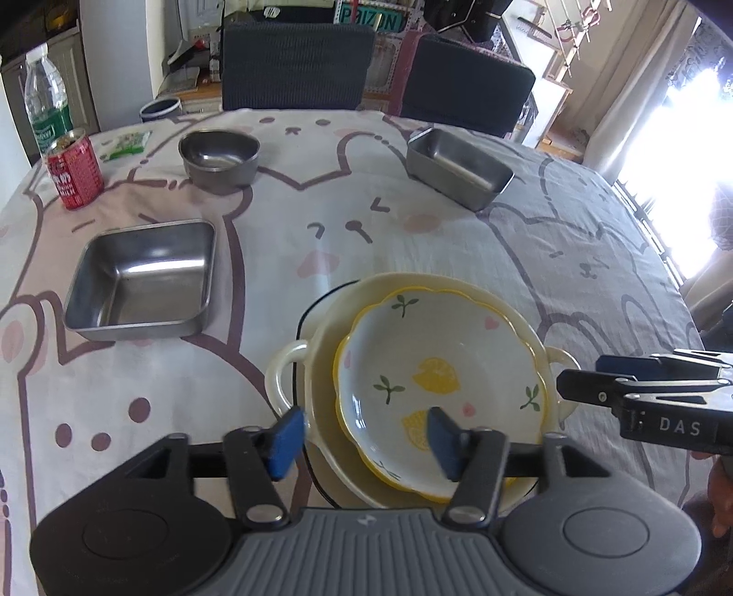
1. what is distance between the lemon bowl at pixel 440,390 and point 84,455
[A] 47 centimetres [B] 30 centimetres
B
2. How far does the camera sit from point 355,90?
[A] 53 centimetres [B] 79 centimetres
B
3. Does the lemon bowl at pixel 440,390 lie farther from the camera than the cream dish at pixel 321,367?
[A] Yes [B] No
A
